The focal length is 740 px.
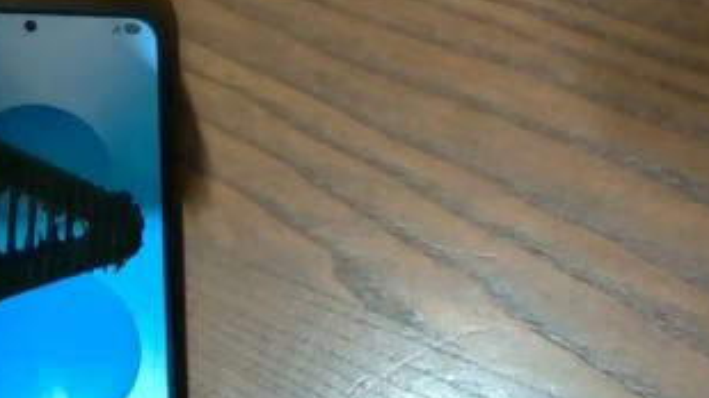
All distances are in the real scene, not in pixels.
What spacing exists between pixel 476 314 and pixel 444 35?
0.07 metres

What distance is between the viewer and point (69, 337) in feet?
0.74

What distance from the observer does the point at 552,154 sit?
7.33 inches

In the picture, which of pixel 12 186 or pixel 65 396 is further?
pixel 65 396

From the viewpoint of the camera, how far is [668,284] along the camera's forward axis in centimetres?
17.6

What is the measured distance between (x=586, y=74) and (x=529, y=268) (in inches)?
1.97

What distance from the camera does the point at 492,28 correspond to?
0.626 feet

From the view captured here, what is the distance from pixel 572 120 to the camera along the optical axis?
184mm

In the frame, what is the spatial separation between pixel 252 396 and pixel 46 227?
79 millimetres

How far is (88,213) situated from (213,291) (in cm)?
4.8

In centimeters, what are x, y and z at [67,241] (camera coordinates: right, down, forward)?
(-7.9, 1.2, 20.5)

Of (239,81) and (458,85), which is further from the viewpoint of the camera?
(239,81)

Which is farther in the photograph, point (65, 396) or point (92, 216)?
point (65, 396)

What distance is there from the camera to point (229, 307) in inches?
9.09

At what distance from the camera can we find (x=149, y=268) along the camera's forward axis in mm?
228

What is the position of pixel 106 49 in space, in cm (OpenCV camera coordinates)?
(-7.2, -4.3, 22.0)

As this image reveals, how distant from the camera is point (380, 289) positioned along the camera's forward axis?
20.8cm

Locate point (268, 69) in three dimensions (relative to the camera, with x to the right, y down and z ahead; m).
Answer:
(-0.025, -0.037, 0.220)

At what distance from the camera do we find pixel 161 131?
0.737ft

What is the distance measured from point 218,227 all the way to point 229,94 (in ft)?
0.13

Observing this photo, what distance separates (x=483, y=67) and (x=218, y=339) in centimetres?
11.7
